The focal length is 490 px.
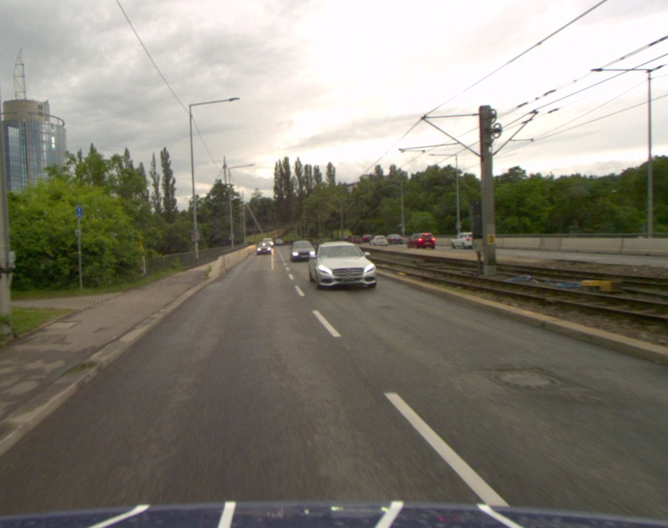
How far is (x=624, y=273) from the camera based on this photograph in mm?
19633

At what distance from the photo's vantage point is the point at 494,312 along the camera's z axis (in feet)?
34.6

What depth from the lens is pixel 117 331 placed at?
874cm

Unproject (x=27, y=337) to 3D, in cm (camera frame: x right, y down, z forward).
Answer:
(-516, 125, 739)

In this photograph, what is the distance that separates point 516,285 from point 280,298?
24.1ft

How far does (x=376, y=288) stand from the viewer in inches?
632

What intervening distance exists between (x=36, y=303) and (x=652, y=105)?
114ft

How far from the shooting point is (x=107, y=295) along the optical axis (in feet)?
48.2

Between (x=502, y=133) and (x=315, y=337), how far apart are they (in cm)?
1415

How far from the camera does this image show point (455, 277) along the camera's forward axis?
68.3 feet

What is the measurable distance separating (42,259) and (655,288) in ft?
57.5

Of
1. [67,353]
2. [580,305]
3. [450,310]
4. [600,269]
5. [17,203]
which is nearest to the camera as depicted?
[67,353]

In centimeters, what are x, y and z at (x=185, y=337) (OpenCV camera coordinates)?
(-283, 136, 879)

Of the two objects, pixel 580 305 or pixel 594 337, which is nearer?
pixel 594 337

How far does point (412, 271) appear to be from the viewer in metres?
24.4

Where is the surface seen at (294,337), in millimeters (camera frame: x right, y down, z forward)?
(-792, 1259, 8501)

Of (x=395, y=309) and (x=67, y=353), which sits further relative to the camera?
(x=395, y=309)

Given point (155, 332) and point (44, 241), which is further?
point (44, 241)

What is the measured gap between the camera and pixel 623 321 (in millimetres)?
10227

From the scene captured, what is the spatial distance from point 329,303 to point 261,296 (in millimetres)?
2787

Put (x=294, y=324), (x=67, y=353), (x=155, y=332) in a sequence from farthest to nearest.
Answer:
(x=294, y=324) > (x=155, y=332) > (x=67, y=353)

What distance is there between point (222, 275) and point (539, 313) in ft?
51.9

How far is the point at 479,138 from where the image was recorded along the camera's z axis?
20.7 meters
